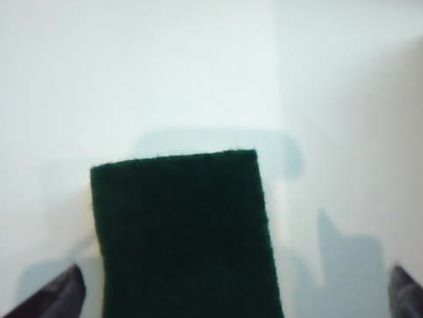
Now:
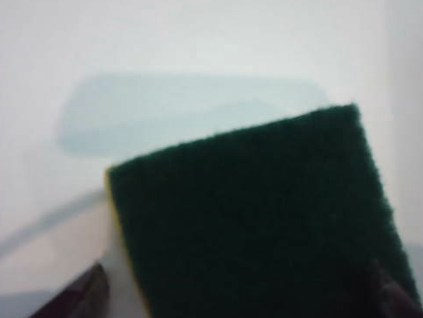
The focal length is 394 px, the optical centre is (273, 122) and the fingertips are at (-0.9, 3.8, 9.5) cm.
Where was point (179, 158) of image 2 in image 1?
[133, 167]
